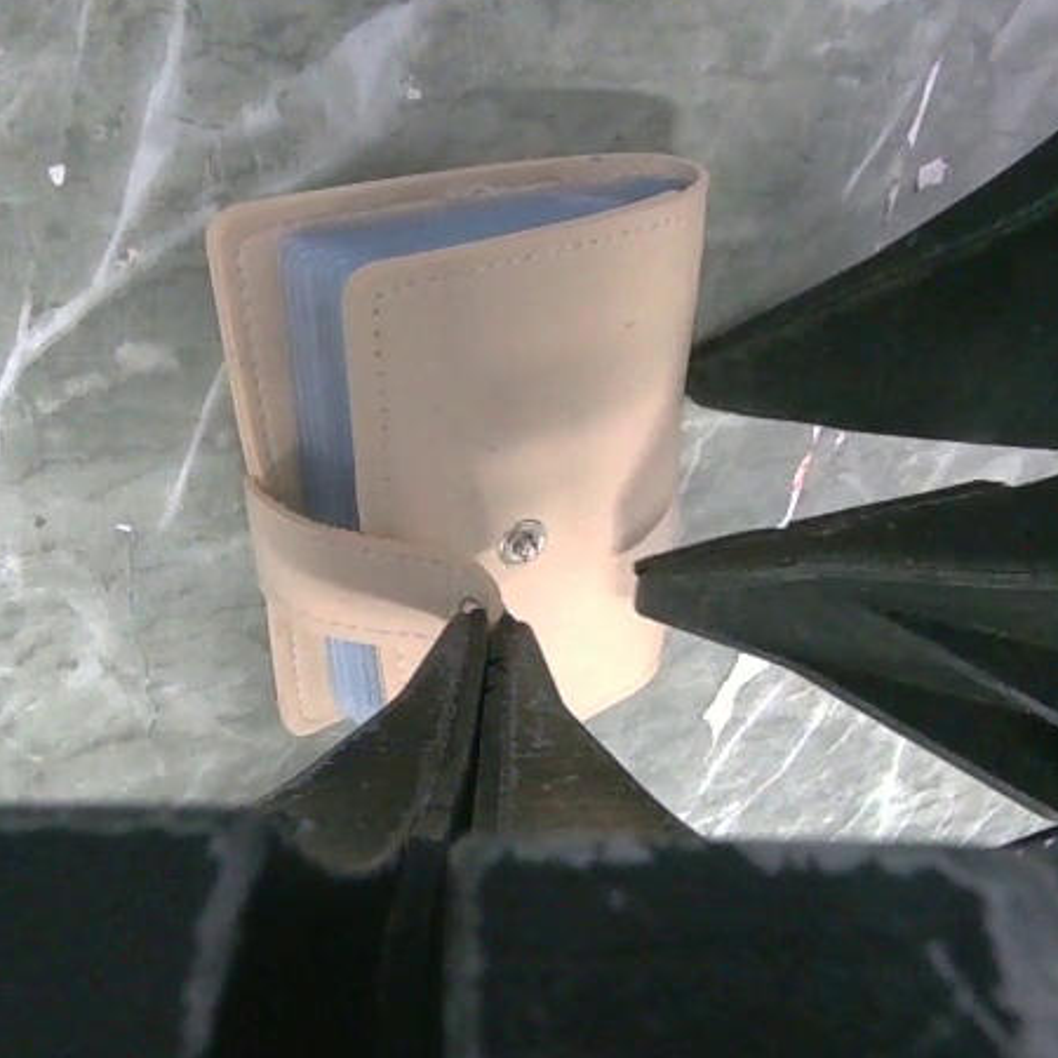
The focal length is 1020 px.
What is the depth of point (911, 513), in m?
0.14
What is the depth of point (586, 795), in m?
0.08
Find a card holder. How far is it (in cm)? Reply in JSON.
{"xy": [516, 335], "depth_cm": 14.6}
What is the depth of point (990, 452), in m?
0.27
